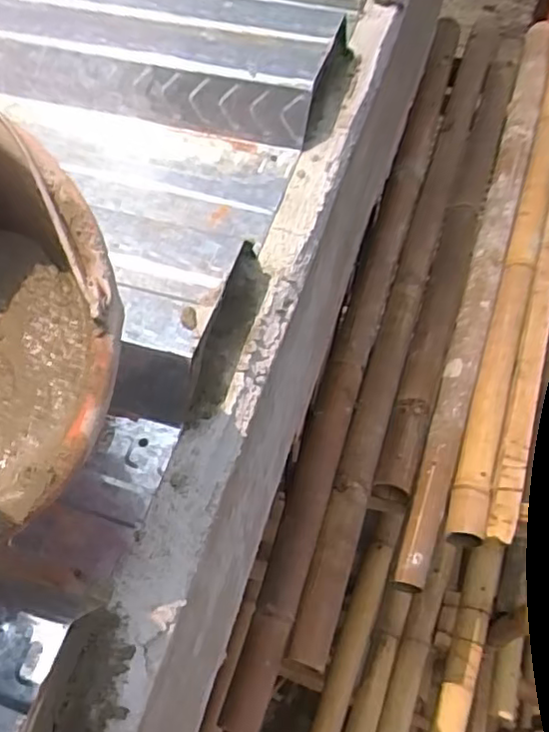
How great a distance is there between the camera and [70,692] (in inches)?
14.18

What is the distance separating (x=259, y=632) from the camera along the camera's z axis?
0.834m

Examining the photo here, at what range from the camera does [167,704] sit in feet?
1.430

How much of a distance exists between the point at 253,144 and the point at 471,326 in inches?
25.45

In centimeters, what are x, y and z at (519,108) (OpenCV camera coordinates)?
(51.6, -53.5, 152.5)

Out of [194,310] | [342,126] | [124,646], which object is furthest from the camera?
[342,126]

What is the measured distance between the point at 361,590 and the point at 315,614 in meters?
0.609

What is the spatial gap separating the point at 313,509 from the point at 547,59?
3.983 ft

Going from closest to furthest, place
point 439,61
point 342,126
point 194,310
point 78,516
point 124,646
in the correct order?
point 124,646
point 78,516
point 194,310
point 342,126
point 439,61

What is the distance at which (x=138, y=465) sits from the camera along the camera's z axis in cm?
45.8

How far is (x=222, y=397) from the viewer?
0.496 meters

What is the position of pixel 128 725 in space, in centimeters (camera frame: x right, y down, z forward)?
(-9.2, 22.9, 36.1)

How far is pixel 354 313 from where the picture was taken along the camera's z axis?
1167 millimetres

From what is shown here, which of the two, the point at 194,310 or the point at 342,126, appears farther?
the point at 342,126

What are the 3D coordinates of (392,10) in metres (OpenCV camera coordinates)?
(0.128, -0.394, 0.808)

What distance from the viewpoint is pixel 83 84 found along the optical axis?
68.6 centimetres

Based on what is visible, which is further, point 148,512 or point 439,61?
point 439,61

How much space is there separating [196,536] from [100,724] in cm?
14.0

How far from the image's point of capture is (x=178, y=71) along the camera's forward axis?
655 millimetres

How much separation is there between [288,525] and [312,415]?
196 mm

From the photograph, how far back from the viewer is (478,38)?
64.99 inches

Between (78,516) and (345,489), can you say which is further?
(345,489)

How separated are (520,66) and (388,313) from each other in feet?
2.518
